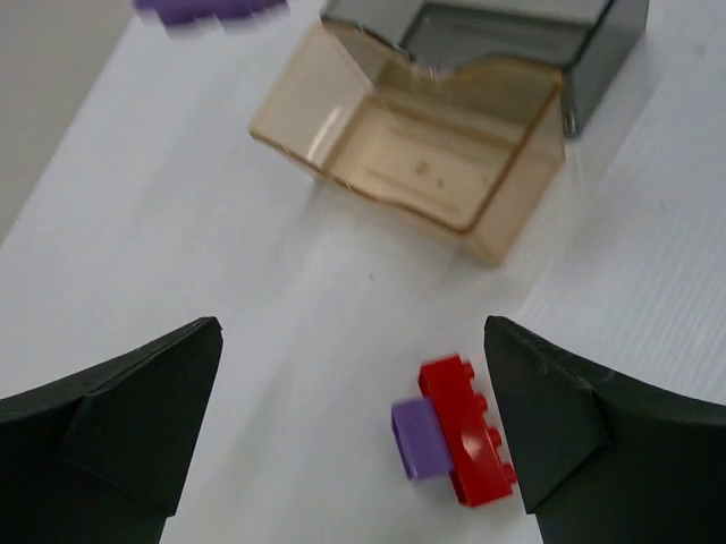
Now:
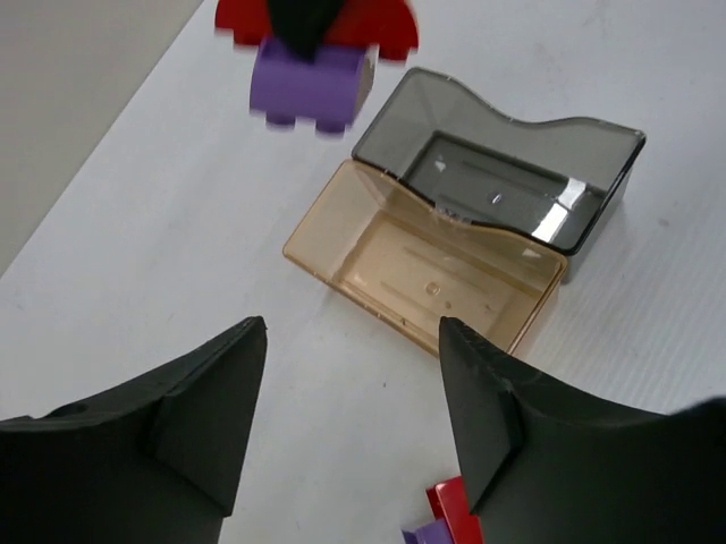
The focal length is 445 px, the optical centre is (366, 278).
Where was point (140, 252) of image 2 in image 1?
[136, 180]
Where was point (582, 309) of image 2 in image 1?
[595, 165]
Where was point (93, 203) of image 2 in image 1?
[95, 141]
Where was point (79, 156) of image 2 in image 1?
[81, 98]
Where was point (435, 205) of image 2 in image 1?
[415, 60]
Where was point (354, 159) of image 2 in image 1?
[323, 20]
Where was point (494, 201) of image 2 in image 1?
hidden
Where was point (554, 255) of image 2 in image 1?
[546, 75]
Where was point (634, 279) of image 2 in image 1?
[660, 120]
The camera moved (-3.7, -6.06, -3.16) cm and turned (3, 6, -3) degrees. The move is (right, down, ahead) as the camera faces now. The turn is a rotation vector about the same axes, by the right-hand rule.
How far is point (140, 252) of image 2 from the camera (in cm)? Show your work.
Match in image 1: (136, 180)
Lens distortion: small
With the camera's turn undone = (136, 180) rotated by (-3, -6, 3) degrees = (82, 185)
Shift in y = 185 - 252 = -67 px
Pixels from centre = 185 - 278 = -93 px
Depth = (focal length * move down - pixels from centre * move ahead) / shift = (445 * (-6.06) - (-93) * (-3.16)) / (-67) = (-2696.7 - 293.88) / (-67) = -2990.58 / (-67) = 44.6 cm
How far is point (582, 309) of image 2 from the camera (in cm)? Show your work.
Match in image 1: (595, 165)
Lens distortion: small
With the camera's turn undone = (595, 165) rotated by (-3, -6, 3) degrees = (541, 204)
Shift in y = 204 - 309 = -105 px
Pixels from centre = 204 - 278 = -74 px
Depth = (focal length * move down - pixels from centre * move ahead) / shift = (445 * (-6.06) - (-74) * (-3.16)) / (-105) = (-2696.7 - 233.84) / (-105) = -2930.54 / (-105) = 27.9 cm
